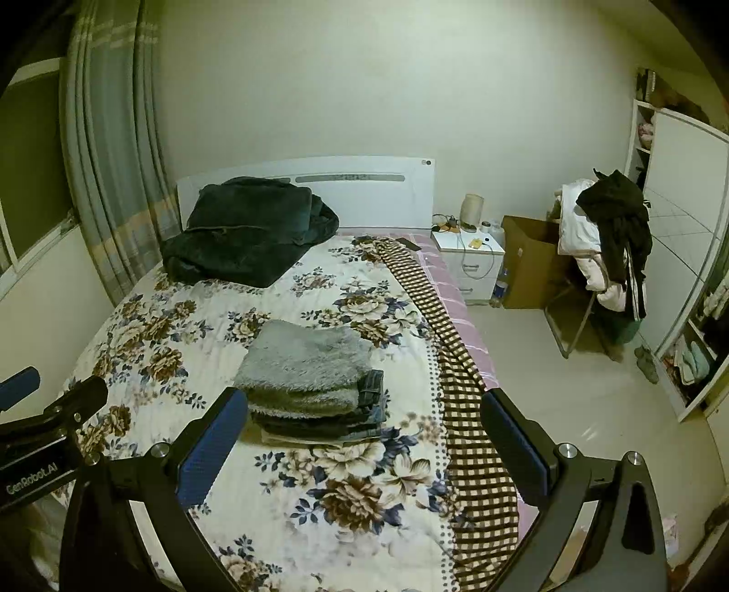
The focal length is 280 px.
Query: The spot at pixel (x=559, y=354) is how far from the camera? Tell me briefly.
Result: Approximately 1.52 m.
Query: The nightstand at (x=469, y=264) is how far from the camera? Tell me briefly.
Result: Approximately 1.66 m.
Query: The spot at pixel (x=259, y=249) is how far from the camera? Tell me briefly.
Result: Approximately 1.27 m.
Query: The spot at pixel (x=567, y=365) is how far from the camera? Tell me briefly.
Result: Approximately 1.45 m.
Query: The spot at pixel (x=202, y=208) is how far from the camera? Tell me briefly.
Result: Approximately 1.29 m.
